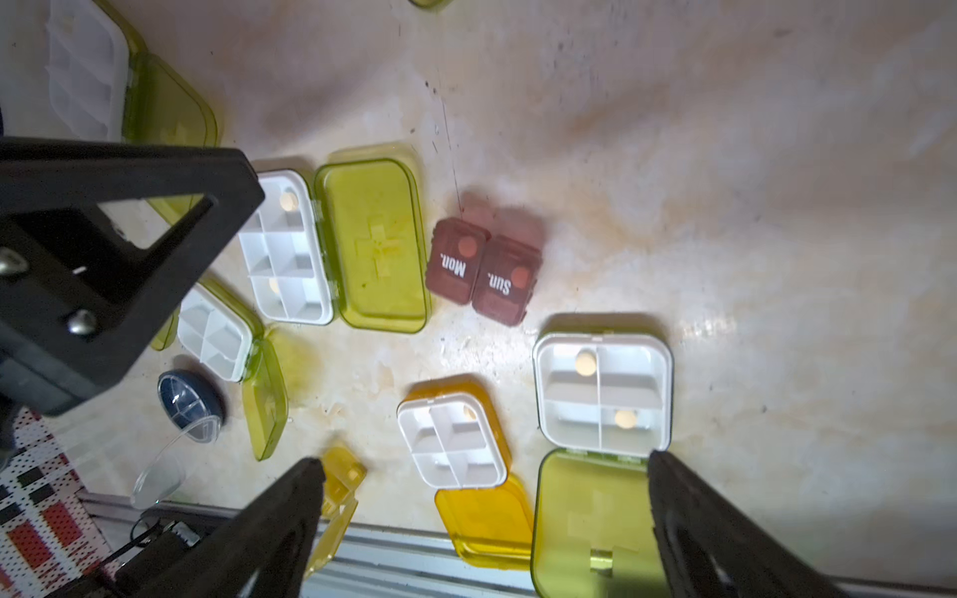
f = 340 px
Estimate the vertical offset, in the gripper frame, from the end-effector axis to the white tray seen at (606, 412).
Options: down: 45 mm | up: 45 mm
down: 45 mm

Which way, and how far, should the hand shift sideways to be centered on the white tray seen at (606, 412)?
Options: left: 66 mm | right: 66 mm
right: 66 mm

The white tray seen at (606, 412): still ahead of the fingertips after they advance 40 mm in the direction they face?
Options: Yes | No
Yes

